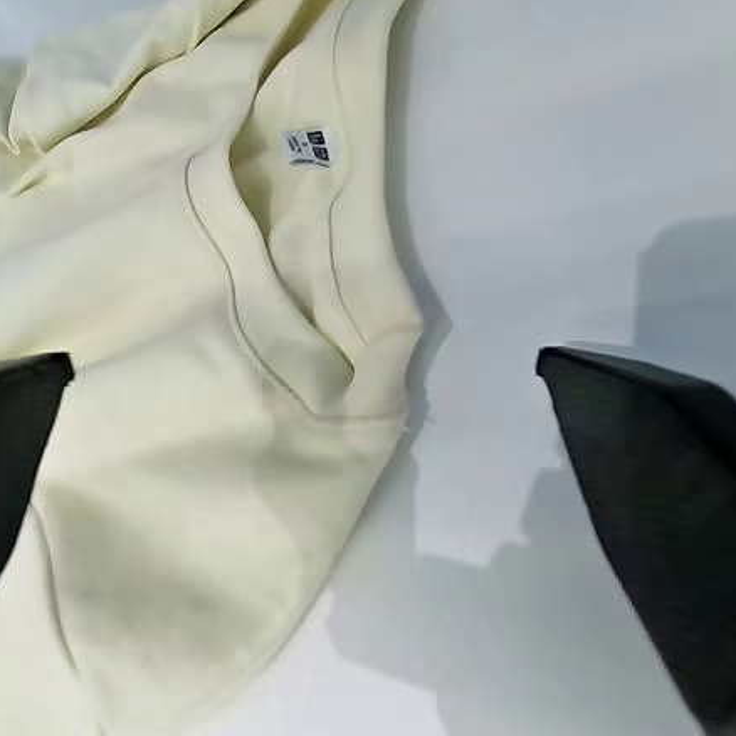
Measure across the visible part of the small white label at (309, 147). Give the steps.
Actual size ≈ 1.3 cm
Edge pixels: (286, 147), (328, 147)
Apparent size = 328 − 286 = 42 px
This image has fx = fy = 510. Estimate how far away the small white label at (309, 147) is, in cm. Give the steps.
Depth = focal length × actual size ÷ apparent size = 510 × 1.3 ÷ 42 = 15.8 cm
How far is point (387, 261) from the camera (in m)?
0.14
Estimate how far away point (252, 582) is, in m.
0.13
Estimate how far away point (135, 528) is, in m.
0.15
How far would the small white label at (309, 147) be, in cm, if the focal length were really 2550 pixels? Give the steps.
Depth = focal length × actual size ÷ apparent size = 2550 × 1.3 ÷ 42 = 78.9 cm
